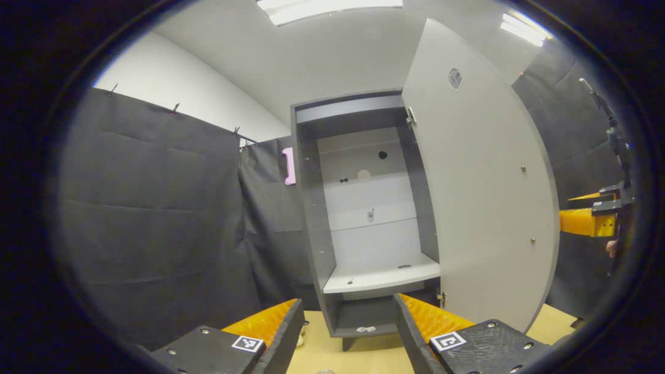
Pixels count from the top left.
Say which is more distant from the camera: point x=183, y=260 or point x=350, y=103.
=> point x=183, y=260
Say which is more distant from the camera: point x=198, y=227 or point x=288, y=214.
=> point x=288, y=214
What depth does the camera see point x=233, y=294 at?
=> 0.903 m
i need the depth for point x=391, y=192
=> 0.837 m
